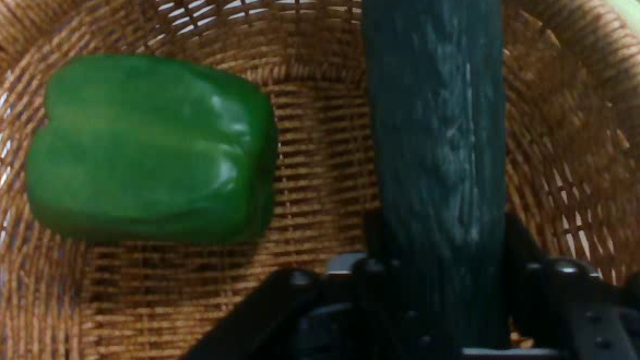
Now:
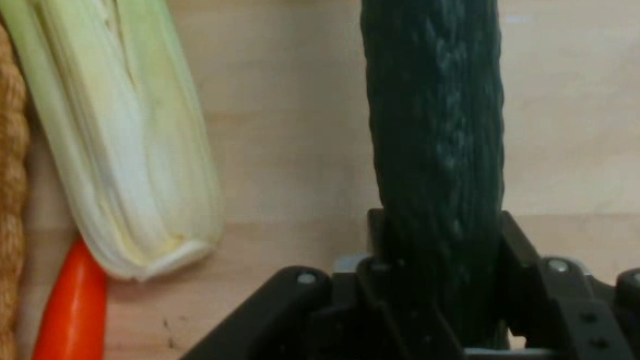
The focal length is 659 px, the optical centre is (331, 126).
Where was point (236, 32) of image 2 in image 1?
out of view
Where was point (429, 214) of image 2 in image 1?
moved
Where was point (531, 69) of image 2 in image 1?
out of view
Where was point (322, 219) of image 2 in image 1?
out of view
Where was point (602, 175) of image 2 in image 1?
out of view
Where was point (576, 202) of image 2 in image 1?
out of view
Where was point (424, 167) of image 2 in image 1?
moved
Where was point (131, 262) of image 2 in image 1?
out of view
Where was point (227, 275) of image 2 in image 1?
out of view
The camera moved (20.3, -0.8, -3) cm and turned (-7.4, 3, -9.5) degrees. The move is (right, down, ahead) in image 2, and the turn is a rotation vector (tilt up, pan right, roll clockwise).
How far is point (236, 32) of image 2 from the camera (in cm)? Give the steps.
In image 1: out of view, so can't triangulate
Depth by eye ≈ 29.0 cm
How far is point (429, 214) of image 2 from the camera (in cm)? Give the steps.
In image 1: it moved, so can't triangulate
Depth by eye ≈ 15.1 cm
